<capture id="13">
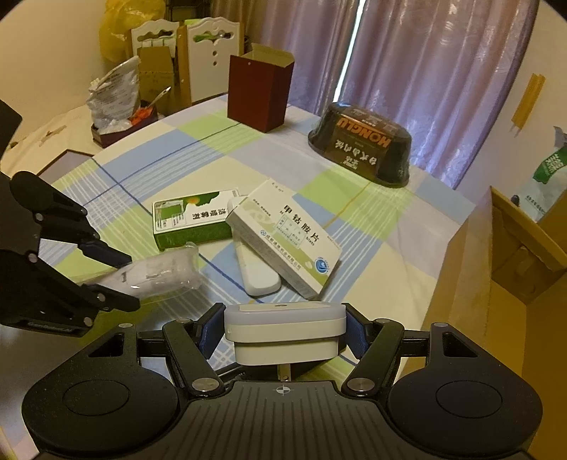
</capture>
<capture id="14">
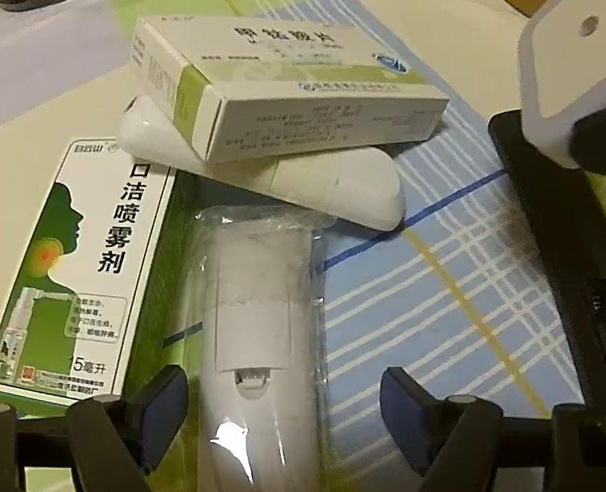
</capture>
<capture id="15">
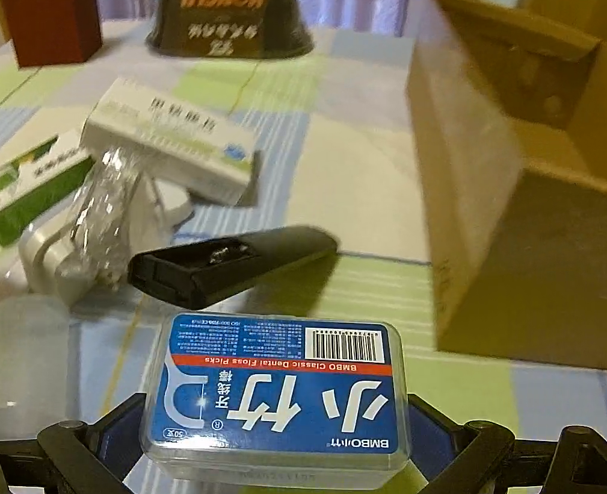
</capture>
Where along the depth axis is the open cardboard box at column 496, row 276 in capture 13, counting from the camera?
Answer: The depth is 327 millimeters.
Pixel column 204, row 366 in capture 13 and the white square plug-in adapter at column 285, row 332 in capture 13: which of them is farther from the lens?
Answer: Looks like the white square plug-in adapter at column 285, row 332 in capture 13.
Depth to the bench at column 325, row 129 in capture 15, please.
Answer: Roughly 397 millimeters.
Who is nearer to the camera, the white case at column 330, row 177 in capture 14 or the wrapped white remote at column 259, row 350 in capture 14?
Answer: The wrapped white remote is nearer the lens.
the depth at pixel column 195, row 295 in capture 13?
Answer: That's 261 millimeters.
